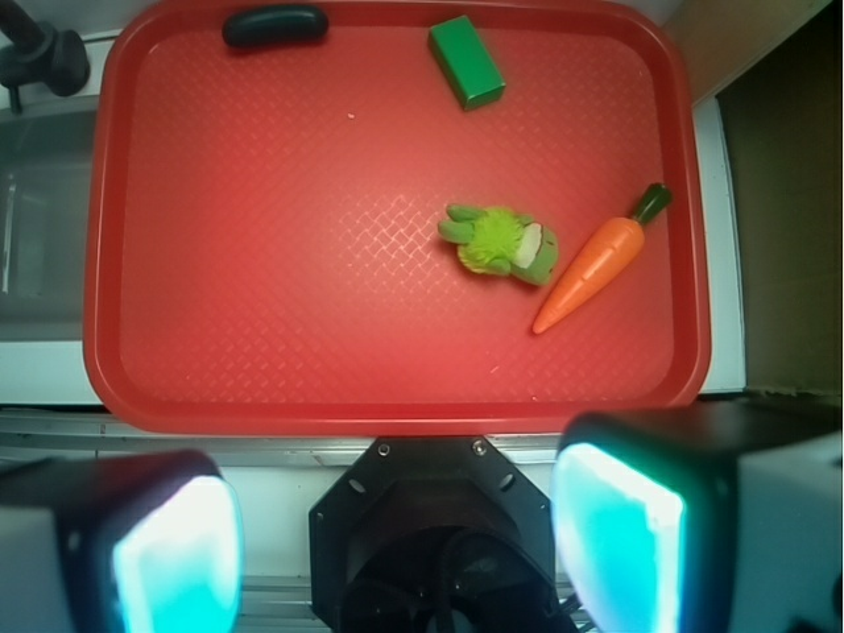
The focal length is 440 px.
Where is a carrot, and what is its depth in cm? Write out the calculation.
Pixel: (594, 272)
Edges: (531, 329), (669, 191)
Apparent span = sqrt((669 - 531)^2 + (329 - 191)^2) = 195 px
True span: about 12.9 cm
Distance from the camera = focal length * true span / apparent span = 440 * 12.9 / 195 = 29.1 cm
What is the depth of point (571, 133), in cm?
29.7
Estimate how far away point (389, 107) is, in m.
0.295
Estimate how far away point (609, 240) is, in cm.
27.0
